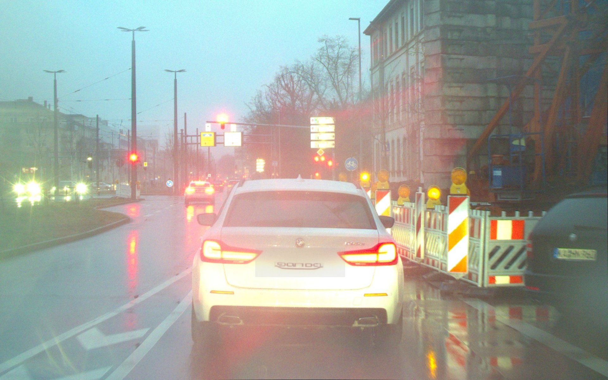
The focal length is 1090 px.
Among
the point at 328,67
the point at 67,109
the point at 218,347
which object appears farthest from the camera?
the point at 328,67

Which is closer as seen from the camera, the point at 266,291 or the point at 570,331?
the point at 266,291

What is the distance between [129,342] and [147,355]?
1558mm

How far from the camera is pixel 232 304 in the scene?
8.24 m

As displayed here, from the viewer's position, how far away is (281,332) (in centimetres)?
824

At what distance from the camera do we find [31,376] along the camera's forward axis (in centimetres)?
810

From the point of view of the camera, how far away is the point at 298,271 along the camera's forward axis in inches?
324

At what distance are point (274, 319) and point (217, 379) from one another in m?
0.63

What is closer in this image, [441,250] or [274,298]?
[274,298]

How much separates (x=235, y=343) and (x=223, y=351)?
0.11 m

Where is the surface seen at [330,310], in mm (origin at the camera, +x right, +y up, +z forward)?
(216, -936, 8210)

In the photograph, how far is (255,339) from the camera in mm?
8172

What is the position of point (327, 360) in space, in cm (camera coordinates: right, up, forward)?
(20, -132, 824)

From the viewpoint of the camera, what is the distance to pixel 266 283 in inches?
326

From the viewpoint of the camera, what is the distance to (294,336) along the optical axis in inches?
324

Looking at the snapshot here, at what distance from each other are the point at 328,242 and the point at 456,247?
20.8ft

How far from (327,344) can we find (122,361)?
5.08 feet

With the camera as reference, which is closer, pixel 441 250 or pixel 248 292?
pixel 248 292

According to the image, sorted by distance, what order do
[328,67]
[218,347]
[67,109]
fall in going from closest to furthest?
[218,347]
[67,109]
[328,67]

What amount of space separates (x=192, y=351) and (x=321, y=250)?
124cm

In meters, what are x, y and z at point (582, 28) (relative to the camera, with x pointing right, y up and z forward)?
(4.92, 2.74, 19.00)

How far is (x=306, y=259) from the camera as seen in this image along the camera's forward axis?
27.1ft

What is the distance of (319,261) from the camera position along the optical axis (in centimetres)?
829
